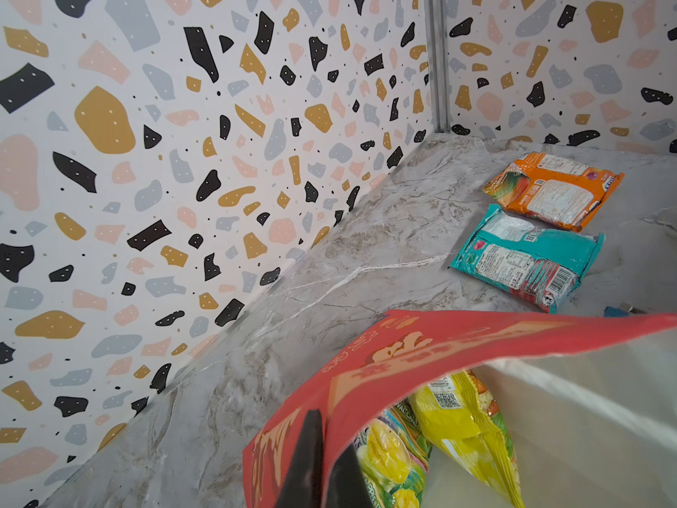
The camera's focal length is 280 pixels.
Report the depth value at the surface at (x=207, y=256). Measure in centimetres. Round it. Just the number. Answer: 45
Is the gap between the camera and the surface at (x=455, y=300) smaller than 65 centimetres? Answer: yep
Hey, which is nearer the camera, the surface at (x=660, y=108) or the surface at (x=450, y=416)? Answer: surface at (x=450, y=416)
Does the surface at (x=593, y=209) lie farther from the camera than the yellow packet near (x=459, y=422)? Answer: yep
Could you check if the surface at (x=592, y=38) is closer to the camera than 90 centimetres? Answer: yep
